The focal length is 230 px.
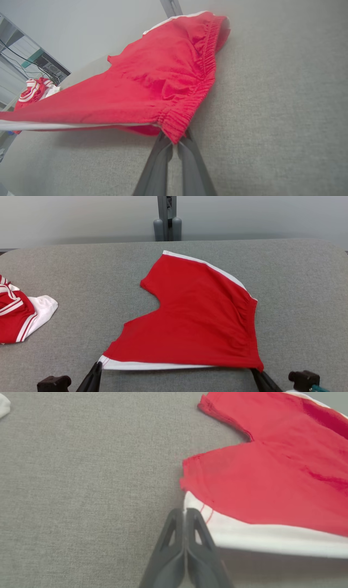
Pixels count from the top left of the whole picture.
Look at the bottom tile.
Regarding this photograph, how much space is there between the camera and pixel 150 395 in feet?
1.055

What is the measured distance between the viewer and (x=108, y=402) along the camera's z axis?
0.963ft

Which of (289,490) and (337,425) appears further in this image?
(337,425)

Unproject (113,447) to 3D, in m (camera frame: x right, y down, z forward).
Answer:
(-0.062, -0.044, 0.247)

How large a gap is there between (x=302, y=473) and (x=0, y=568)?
0.981 ft

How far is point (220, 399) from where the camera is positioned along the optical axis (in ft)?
1.074

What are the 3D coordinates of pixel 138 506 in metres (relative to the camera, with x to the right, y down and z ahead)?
(-0.032, 0.015, 0.212)

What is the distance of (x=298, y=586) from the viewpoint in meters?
0.197

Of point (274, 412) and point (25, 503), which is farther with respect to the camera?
point (274, 412)

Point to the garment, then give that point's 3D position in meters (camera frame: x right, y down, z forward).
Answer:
(304, 473), at (0.155, -0.020, 0.265)

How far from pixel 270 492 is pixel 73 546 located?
181 mm

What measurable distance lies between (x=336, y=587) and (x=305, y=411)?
264 millimetres

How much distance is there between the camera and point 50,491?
0.676 feet

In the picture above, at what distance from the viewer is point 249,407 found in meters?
0.332

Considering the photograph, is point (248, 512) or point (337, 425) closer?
point (248, 512)

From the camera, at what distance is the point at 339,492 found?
25.6 centimetres

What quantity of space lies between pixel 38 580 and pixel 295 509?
0.220 meters

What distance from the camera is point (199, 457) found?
0.805 ft
